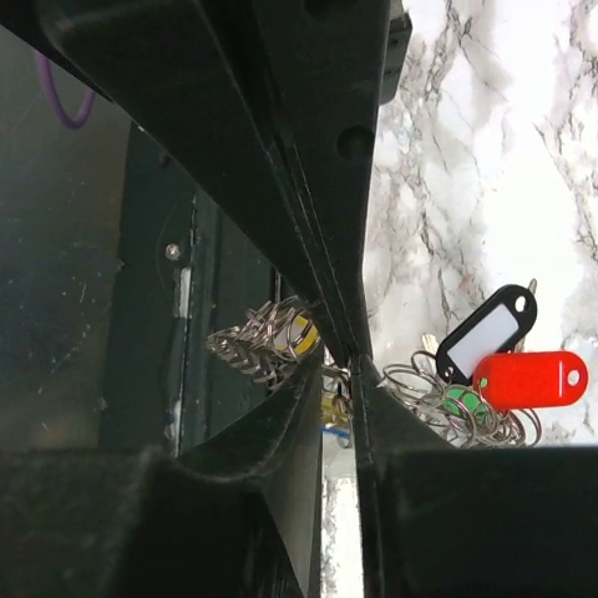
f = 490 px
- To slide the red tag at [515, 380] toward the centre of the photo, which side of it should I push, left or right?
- right
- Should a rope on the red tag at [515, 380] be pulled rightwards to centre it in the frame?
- no
